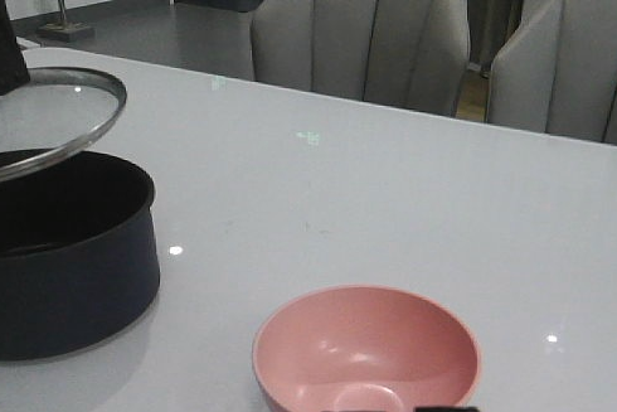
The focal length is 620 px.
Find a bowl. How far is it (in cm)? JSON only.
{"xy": [345, 347], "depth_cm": 41.7}
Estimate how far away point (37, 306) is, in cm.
39.2
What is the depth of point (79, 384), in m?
0.403
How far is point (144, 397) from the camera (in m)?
0.398
